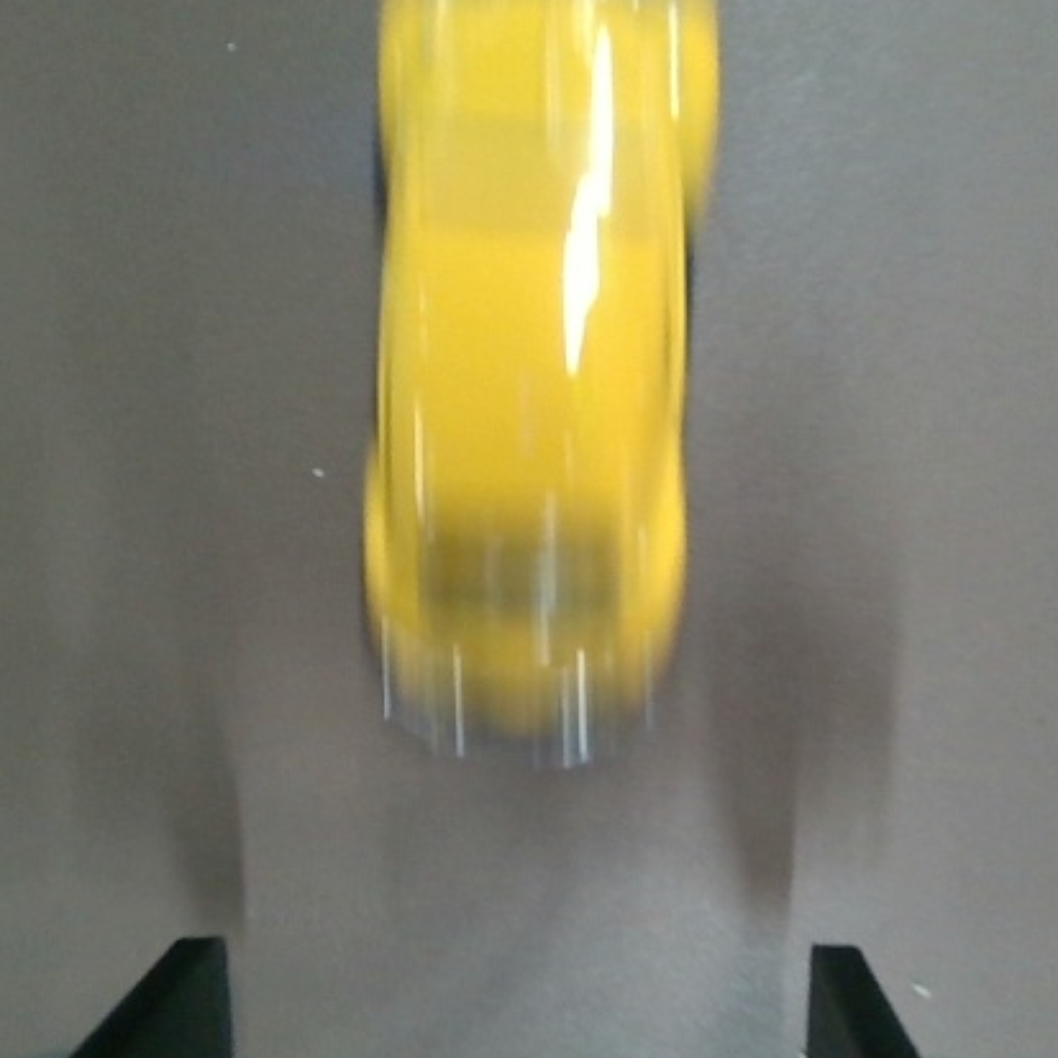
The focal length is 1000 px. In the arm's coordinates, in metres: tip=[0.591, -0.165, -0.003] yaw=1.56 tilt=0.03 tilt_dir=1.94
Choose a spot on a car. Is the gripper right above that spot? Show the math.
Car: pixel (544, 113)
Going straight down, the gripper lands at: (527, 966)
Error right in the picture ≈ 0.006 m
Error up in the picture ≈ 0.123 m
Picture right, in the arm's axes = (cos(yaw), sin(yaw)) = (cos(1.56), sin(1.56)) = (0.011, 1.000)
Picture up, in the arm's axes = (-sin(yaw), cos(yaw)) = (-1.000, 0.011)
Move = error right · picture right + error up · picture up = 0.006 · (0.011, 1.000) + 0.123 · (-1.000, 0.011) = (-0.123, 0.007) m
Goal = tip + move = (0.591, -0.165) + (-0.123, 0.007) = (0.468, -0.158) m
Length of the move = √((-0.123)² + 0.007²) = 0.123 m
Lined up (within 0.02 m)? 0.123 ≥ 0.02, so no
